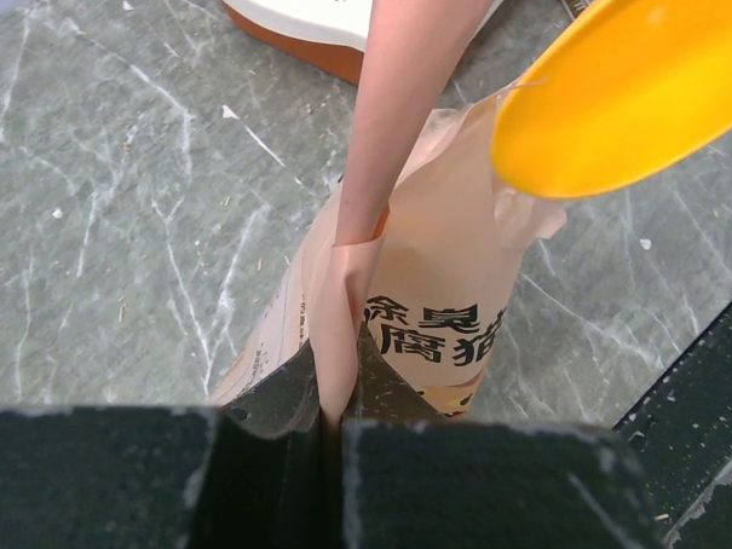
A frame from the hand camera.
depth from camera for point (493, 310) It's 0.163 metres away.
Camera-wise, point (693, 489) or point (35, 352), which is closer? The nearer one is point (693, 489).
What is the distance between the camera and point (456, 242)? Point (456, 242) sits about 0.142 metres away.
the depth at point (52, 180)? Depth: 0.431 metres.
